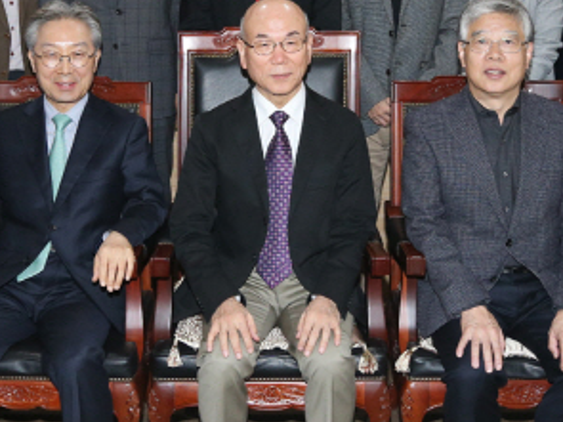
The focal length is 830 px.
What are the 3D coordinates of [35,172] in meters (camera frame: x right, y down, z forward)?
(-0.80, -0.13, 2.70)

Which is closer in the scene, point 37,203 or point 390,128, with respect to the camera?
point 37,203

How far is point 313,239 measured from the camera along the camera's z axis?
2635 millimetres

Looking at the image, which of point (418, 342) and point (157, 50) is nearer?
point (418, 342)

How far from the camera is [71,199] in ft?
8.79

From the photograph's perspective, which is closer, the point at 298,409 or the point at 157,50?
the point at 298,409

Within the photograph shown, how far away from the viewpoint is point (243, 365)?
8.02 ft

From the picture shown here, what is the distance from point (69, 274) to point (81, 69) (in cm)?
66

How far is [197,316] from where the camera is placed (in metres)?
2.73

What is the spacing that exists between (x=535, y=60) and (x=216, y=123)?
1.47 meters

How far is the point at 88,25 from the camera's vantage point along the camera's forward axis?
270cm

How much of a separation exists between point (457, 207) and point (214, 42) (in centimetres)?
111

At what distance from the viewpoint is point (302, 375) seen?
2478 mm

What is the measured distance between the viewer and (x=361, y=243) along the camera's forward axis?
2650 mm

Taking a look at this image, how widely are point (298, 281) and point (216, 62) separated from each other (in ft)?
3.07

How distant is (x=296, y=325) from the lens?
2576 millimetres

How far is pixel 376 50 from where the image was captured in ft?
11.2

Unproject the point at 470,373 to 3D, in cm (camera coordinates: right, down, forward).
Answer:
(54, 46, 240)

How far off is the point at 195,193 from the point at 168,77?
101 cm

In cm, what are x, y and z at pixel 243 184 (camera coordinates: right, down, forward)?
(-12, -9, 263)

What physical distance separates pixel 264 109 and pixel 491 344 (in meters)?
1.01
